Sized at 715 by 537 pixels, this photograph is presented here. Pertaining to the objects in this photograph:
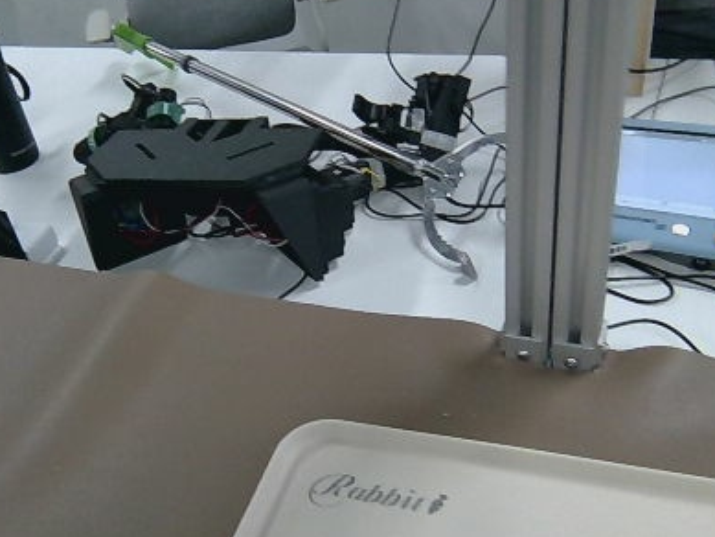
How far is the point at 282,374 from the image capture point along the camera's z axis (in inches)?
24.97

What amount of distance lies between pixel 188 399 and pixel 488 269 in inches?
14.80

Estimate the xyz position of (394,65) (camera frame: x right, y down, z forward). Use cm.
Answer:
(5.3, -30.1, 129.0)

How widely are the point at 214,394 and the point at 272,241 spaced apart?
1.081 ft

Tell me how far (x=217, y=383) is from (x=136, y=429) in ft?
0.227

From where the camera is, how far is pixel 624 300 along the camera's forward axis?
810mm

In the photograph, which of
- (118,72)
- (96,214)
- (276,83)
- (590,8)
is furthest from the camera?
(118,72)

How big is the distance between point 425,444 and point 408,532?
0.067m

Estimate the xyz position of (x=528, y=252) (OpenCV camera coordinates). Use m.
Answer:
(0.109, -0.010, 0.554)

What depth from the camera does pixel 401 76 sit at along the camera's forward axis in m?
1.256

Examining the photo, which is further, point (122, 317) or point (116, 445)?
point (122, 317)

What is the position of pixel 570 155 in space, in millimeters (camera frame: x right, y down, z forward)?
(121, -64, 499)

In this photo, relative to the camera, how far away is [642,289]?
819 millimetres

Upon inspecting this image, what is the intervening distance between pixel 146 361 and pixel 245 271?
0.276m

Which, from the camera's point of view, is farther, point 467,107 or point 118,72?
point 118,72

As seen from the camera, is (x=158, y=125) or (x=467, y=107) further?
(x=467, y=107)

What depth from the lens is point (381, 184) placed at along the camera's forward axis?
99.9cm

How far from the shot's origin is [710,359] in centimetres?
58.7

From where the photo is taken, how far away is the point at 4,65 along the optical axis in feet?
3.752

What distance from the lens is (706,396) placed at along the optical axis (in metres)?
0.566

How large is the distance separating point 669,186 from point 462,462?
486 mm

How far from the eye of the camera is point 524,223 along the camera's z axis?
541 mm

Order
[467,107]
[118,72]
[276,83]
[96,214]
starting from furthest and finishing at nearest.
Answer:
[118,72] > [276,83] > [467,107] > [96,214]
